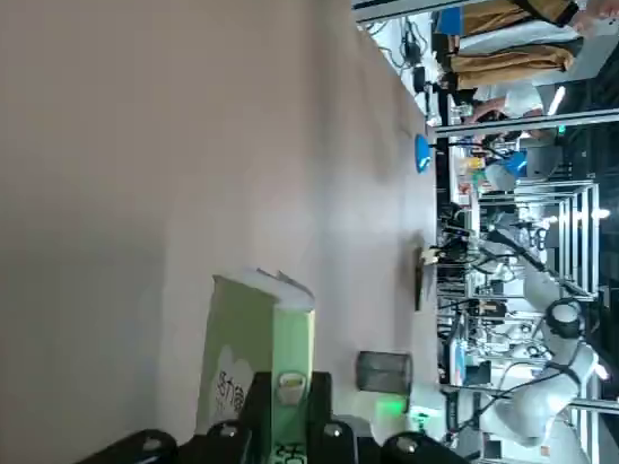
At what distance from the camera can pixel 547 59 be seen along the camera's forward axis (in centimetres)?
215.5

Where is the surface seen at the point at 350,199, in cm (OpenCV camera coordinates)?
(7.9, -6.2, 84.3)

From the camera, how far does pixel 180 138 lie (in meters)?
0.401

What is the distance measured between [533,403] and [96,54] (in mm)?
1272

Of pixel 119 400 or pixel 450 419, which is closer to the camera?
pixel 119 400

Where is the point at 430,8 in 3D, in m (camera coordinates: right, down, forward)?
(0.222, -0.409, 0.814)

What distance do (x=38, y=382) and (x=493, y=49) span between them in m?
2.423

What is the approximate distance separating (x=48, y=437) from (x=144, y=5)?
12.96 inches

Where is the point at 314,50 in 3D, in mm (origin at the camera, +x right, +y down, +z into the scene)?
(8, -284, 697)

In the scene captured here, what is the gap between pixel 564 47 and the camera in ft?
6.996

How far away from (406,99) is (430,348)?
1.012 m

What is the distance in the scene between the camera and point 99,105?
320 millimetres

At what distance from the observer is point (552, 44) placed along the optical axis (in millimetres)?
2146

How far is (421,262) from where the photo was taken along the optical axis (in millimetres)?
1574

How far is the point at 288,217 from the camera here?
0.598 meters

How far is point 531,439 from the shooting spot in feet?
3.737

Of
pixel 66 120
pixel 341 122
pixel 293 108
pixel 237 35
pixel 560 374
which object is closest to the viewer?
pixel 66 120

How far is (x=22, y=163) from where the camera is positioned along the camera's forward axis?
0.267 meters

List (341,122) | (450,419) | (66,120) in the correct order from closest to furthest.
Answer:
(66,120)
(341,122)
(450,419)

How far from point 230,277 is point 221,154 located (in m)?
0.284

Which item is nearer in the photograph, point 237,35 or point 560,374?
point 237,35

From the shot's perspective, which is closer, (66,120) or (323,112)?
(66,120)

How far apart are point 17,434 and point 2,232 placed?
0.394 ft
